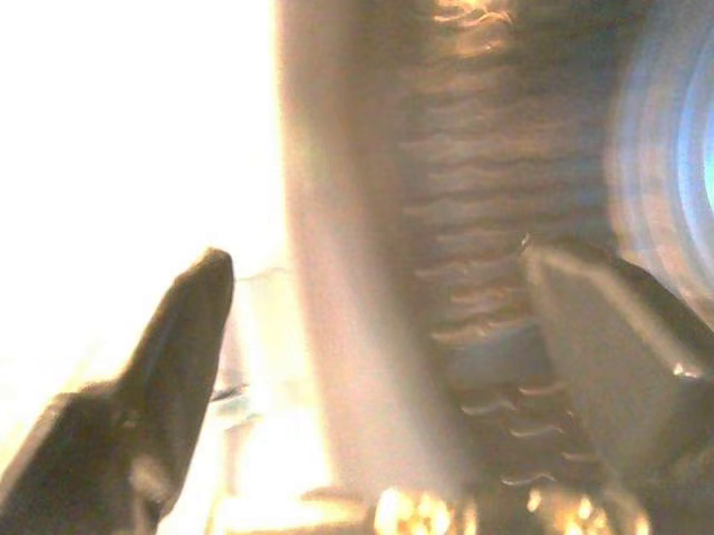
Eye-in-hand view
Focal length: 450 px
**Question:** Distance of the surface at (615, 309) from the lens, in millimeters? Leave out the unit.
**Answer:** 72

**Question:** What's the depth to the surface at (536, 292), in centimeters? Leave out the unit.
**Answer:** 9.9

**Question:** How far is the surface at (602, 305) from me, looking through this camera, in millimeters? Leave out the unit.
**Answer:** 75

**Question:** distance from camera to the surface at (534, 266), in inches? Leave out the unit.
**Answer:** 3.9

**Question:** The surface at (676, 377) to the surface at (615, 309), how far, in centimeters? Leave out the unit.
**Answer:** 1.4

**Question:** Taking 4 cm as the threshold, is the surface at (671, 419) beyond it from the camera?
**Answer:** Yes.

